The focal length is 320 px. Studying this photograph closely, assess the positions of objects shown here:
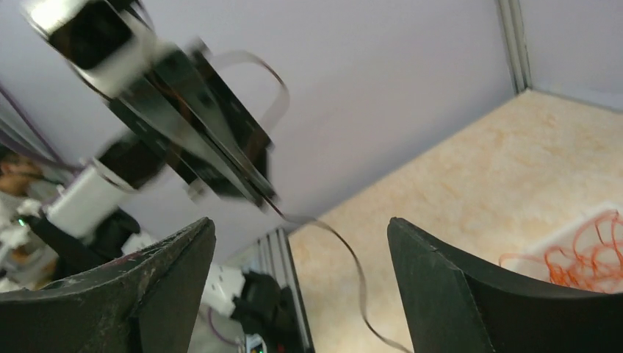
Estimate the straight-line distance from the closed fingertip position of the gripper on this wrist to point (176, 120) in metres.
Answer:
0.113

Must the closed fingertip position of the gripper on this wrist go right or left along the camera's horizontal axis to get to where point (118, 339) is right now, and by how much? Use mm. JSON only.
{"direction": "left", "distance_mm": 40}

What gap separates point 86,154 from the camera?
2.234ft

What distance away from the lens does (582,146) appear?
57.5 cm

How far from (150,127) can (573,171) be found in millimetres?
660

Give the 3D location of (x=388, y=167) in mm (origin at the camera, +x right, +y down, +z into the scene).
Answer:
(205, -31, 852)

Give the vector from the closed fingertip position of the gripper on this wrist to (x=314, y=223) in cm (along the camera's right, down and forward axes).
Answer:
(1.0, 9.3, 66.3)

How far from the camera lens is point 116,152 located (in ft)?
1.071

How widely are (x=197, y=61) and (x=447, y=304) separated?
8.54 inches

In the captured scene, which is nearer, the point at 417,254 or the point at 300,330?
the point at 417,254

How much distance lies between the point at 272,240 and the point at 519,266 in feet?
1.892

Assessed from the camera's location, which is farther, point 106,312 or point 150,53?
point 150,53

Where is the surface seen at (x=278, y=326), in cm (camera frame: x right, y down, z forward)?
(-5.8, 26.0, 55.8)

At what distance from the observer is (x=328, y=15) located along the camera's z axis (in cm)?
65.7

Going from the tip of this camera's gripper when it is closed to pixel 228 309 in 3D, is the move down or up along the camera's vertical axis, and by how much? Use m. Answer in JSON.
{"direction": "down", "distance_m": 0.189}

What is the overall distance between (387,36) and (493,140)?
331 millimetres

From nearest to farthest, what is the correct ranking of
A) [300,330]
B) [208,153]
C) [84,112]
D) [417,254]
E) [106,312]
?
[106,312]
[417,254]
[208,153]
[300,330]
[84,112]

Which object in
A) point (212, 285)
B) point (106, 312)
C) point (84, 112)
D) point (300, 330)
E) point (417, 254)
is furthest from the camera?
point (84, 112)

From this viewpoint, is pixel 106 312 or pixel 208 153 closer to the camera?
pixel 106 312

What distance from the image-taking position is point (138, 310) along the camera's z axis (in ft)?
0.264

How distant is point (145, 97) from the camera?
20.2 centimetres

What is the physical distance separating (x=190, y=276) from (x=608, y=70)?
82.0cm

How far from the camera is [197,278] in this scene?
0.404 ft

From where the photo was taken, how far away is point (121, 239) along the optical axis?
487 mm

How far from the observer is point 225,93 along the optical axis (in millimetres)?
236

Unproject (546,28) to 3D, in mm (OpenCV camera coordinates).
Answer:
(500, -320, 668)

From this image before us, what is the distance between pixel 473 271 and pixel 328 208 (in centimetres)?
79.5
